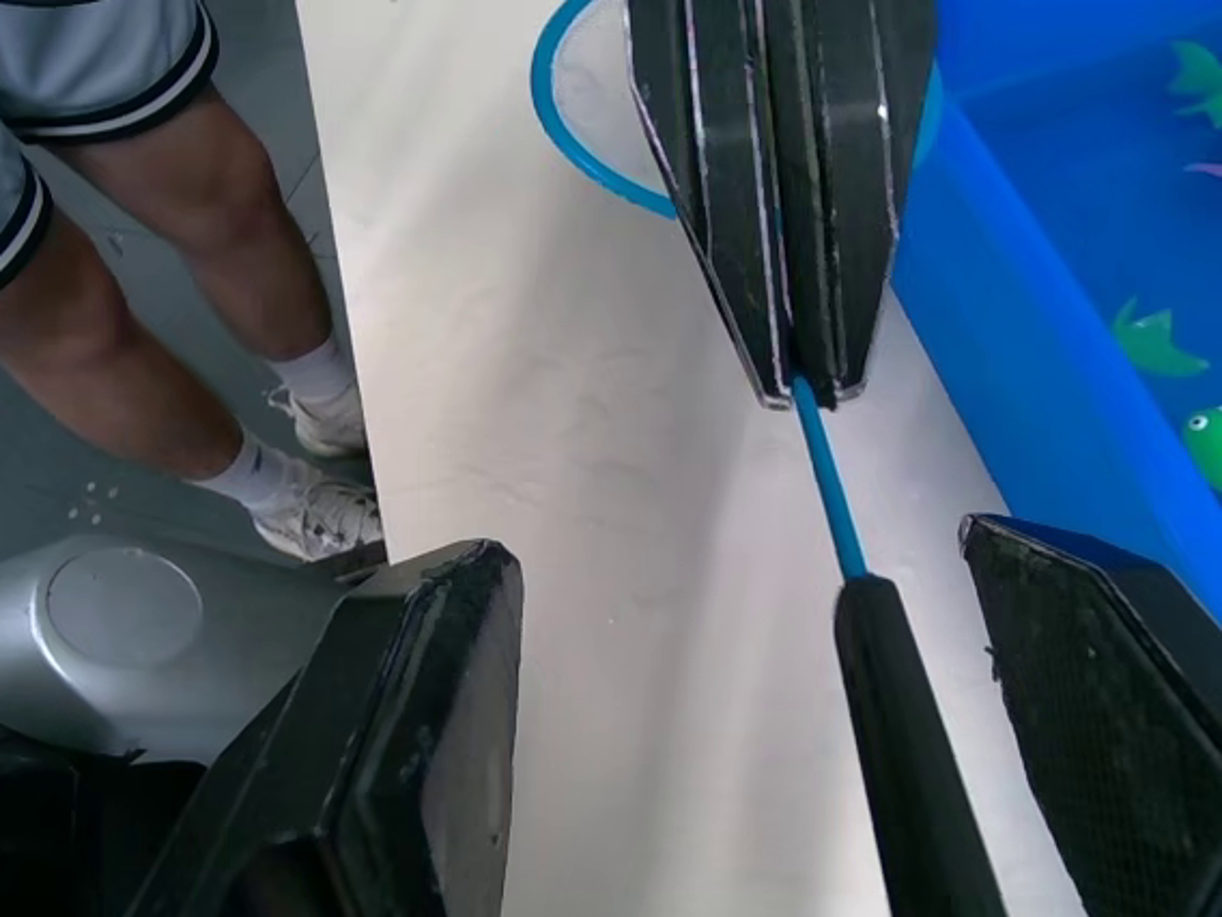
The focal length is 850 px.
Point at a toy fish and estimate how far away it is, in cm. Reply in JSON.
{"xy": [1145, 339], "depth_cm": 23.1}
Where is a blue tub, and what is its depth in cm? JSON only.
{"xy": [988, 209], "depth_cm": 17.0}
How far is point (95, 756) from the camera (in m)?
0.317
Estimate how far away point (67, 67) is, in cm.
61.3
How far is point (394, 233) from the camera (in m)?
0.336
